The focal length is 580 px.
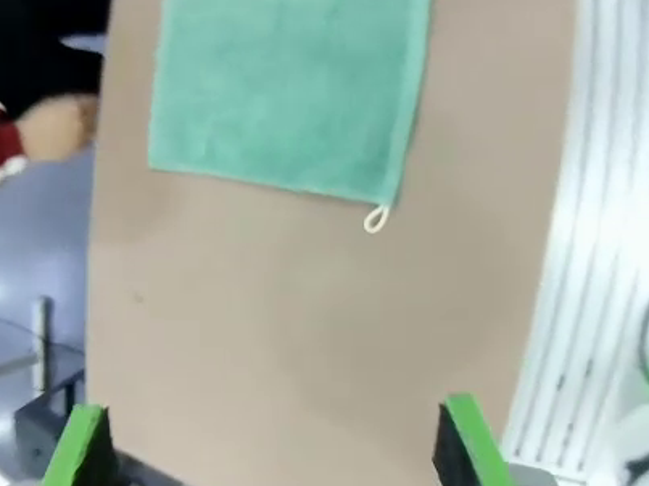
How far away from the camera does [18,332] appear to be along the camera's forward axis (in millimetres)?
2287

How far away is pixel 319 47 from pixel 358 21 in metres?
0.052

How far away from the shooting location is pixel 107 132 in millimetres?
762

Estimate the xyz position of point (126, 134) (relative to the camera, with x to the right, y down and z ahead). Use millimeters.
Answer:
(-265, -148, 748)

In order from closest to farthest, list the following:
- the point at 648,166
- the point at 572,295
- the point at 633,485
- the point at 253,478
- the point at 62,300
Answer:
the point at 633,485 < the point at 648,166 < the point at 572,295 < the point at 253,478 < the point at 62,300

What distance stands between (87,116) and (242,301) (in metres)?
0.387

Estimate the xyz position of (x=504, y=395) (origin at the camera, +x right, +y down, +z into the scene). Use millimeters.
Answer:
(190, 157, 579)

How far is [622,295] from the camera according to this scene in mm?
645

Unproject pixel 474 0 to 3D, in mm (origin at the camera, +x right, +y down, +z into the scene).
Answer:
(156, -246, 550)

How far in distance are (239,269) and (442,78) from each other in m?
0.324

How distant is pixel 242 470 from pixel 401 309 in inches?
12.62

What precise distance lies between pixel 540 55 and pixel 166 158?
464 millimetres

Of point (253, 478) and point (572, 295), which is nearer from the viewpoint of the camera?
point (572, 295)

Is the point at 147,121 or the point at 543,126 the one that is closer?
the point at 543,126

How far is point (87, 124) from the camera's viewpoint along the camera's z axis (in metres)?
0.821

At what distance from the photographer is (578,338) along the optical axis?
0.673 metres

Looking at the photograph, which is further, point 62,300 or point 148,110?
point 62,300

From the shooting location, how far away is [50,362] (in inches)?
87.06

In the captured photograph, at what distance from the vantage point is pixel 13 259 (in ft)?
7.325

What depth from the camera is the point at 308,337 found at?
2.190 feet

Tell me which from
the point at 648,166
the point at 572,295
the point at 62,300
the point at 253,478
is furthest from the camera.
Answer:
the point at 62,300

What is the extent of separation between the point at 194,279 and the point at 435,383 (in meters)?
0.325

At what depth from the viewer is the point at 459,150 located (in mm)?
575
